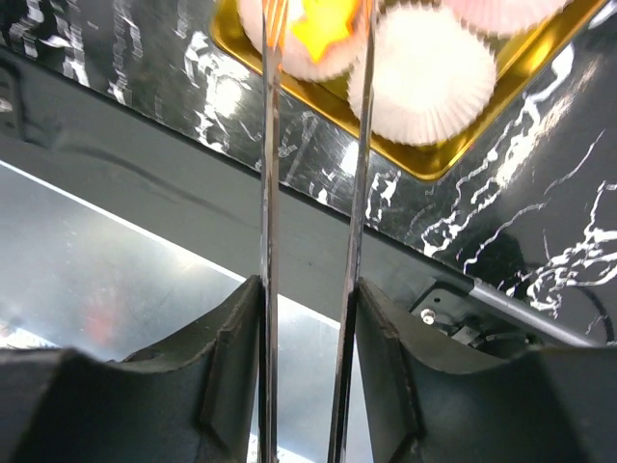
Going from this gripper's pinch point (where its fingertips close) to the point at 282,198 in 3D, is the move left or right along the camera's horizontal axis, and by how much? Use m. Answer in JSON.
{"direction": "left", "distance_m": 0.024}

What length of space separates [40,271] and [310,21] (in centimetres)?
47.6

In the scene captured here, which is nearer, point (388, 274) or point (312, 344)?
point (388, 274)

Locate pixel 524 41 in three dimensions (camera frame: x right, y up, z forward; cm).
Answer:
(12.5, 11.4, 21.9)

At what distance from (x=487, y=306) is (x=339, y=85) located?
9.52 inches

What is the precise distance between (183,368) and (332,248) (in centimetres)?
29.7

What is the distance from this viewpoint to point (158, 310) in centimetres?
47.8

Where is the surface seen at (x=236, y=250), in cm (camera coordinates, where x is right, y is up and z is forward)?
(-7.7, -1.5, 38.4)

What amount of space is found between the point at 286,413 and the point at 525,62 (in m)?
0.530

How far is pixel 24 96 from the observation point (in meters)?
0.337

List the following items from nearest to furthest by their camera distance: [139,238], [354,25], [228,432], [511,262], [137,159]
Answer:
[228,432] < [354,25] < [511,262] < [137,159] < [139,238]

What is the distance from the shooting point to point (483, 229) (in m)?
0.310

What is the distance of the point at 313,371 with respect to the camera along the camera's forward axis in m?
0.482

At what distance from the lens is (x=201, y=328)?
0.093 meters

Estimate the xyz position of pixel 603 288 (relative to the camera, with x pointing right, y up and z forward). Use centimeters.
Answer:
(24.6, -4.5, 31.6)

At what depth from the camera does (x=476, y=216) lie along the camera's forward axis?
0.305m

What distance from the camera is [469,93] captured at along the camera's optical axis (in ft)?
0.756

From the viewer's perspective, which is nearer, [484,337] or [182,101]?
[182,101]

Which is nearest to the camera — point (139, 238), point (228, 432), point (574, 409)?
point (574, 409)

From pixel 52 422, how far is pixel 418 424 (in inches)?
2.01

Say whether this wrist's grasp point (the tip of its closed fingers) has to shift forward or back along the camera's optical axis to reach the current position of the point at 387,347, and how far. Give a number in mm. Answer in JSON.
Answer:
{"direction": "back", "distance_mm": 66}

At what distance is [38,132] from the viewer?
0.356 m

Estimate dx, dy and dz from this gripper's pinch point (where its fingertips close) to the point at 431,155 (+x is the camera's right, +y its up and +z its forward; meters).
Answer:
(0.084, 0.074, 0.110)

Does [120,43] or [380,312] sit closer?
[380,312]

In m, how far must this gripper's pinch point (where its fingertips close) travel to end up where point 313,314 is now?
0.275

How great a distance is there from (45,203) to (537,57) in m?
0.468

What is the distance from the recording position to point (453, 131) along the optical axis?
24.3cm
